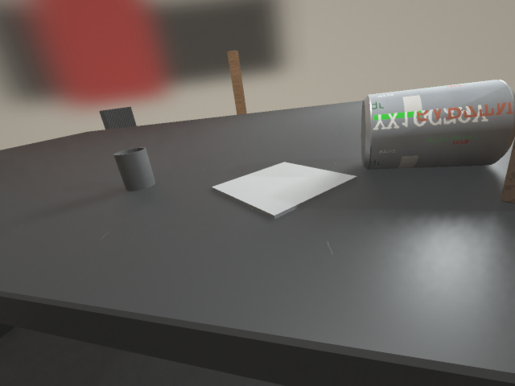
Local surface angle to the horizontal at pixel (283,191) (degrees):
0
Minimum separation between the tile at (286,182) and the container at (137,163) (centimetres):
9.2
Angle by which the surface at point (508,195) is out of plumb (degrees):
0
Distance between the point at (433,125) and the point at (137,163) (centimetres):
30.0
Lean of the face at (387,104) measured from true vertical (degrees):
51
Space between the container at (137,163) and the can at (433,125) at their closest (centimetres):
24.4
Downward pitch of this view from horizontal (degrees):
22
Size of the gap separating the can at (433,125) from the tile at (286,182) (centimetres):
1.7
